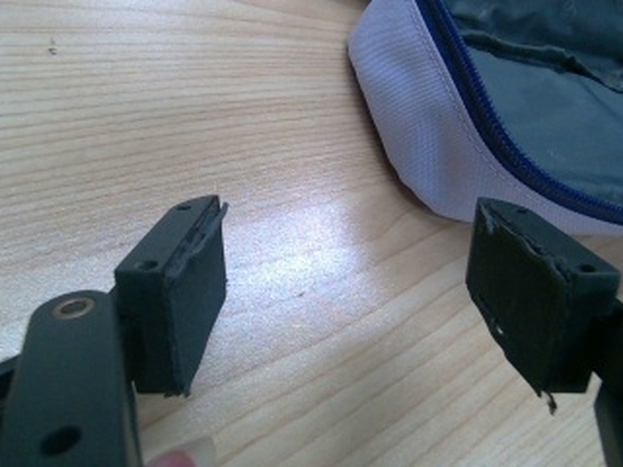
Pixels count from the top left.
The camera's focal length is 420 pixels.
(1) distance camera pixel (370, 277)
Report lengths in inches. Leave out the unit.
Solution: 5.1
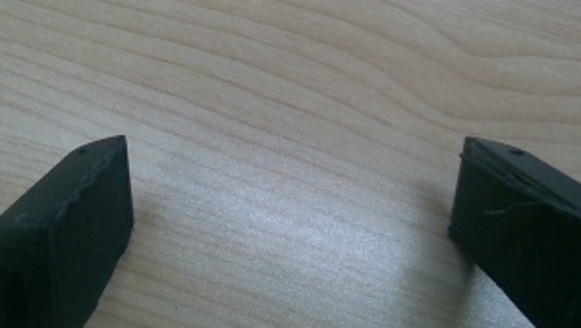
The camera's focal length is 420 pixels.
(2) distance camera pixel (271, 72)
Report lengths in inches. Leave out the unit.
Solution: 4.9
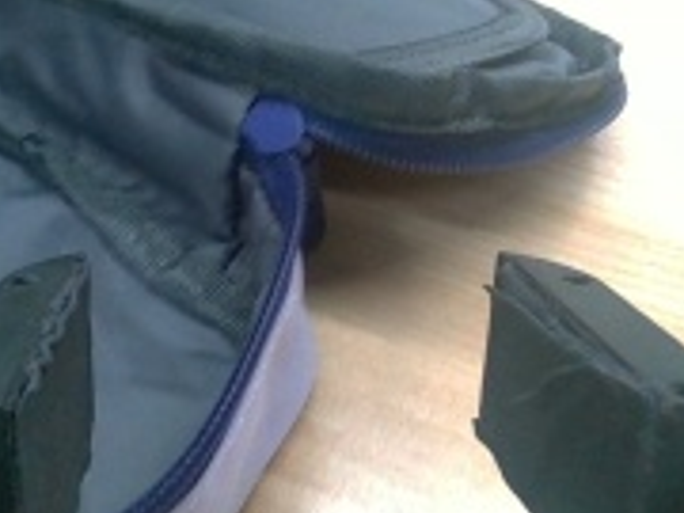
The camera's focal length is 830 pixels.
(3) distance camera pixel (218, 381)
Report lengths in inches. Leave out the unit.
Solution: 6.2
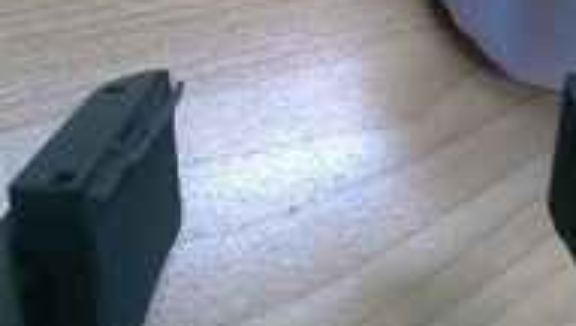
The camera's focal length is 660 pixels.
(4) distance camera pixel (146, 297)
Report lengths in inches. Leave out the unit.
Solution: 3.3
